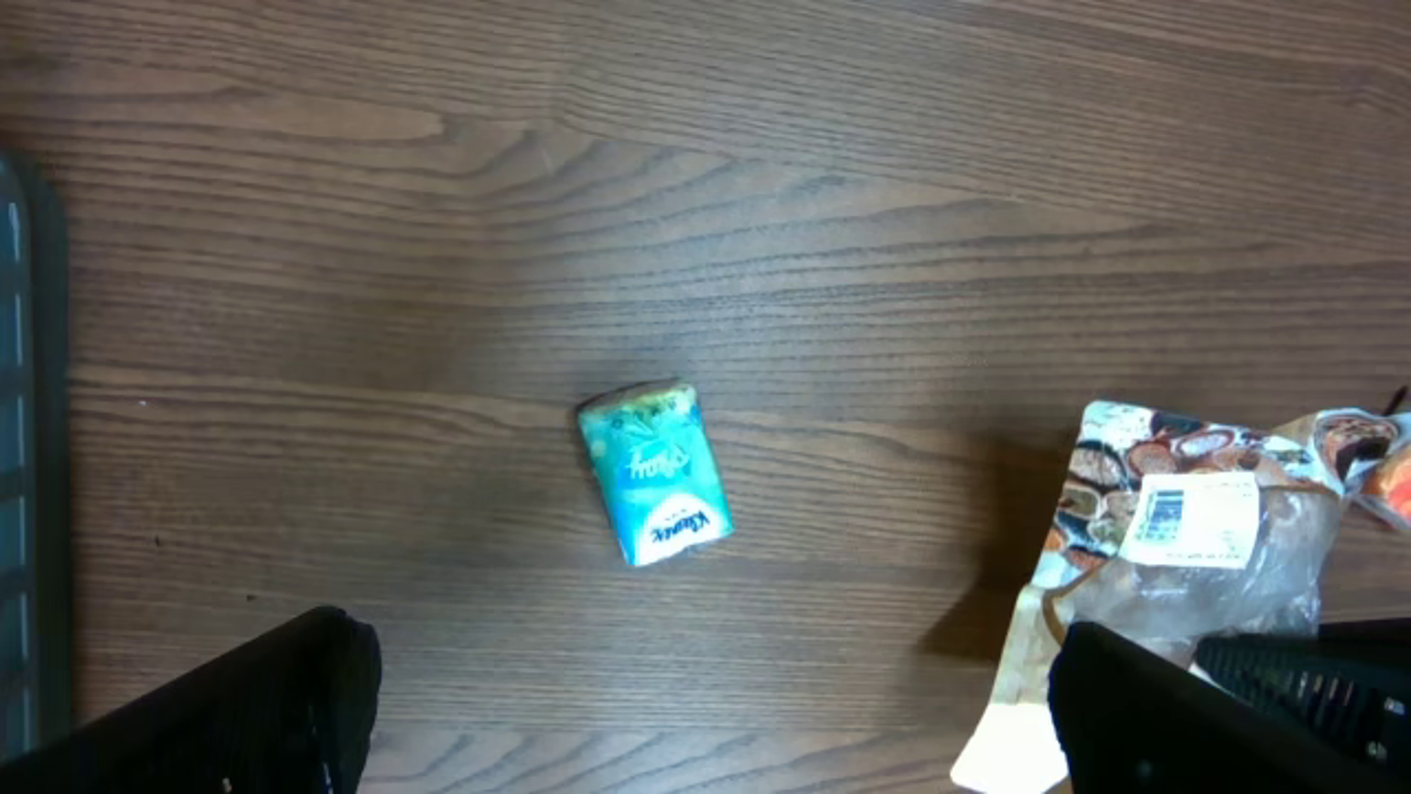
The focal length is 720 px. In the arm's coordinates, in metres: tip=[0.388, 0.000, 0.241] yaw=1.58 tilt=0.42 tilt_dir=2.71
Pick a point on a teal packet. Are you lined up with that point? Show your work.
Teal packet: at (644, 433)
Where the gripper would land: (612, 440)
Offset right in the picture ≈ 0.014 m
Offset up in the picture ≈ 0.003 m
Picture right, in the arm's axes = (cos(yaw), sin(yaw)) = (cos(1.58), sin(1.58)) = (-0.009, 1.000)
Picture up, in the arm's axes = (-sin(yaw), cos(yaw)) = (-1.000, -0.009)
Move = offset right * picture right + offset up * picture up = 0.014 * (-0.009, 1.000) + 0.003 * (-1.000, -0.009) = (-0.003, 0.014) m
Target = tip + move = (0.388, 0.000) + (-0.003, 0.014) = (0.385, 0.014) m
Distance to move = sqrt((-0.003)^2 + 0.014^2) = 0.014 m
Lined up (within 0.02 m)? 0.014 < 0.02, so yes
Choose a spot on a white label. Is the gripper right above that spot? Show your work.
White label: at (1193, 530)
Where the gripper would land: (612, 440)
Offset right in the picture ≈ 0.213 m
Offset up in the picture ≈ -0.027 m
Picture right, in the arm's axes = (cos(yaw), sin(yaw)) = (cos(1.58), sin(1.58)) = (-0.009, 1.000)
Picture up, in the arm's axes = (-sin(yaw), cos(yaw)) = (-1.000, -0.009)
Move = offset right * picture right + offset up * picture up = 0.213 * (-0.009, 1.000) + (-0.027) * (-1.000, -0.009) = (0.025, 0.213) m
Target = tip + move = (0.388, 0.000) + (0.025, 0.213) = (0.413, 0.213) m
Distance to move = sqrt(0.025^2 + 0.213^2) = 0.214 m
Lined up (within 0.02 m)? 0.214 >= 0.02, so no
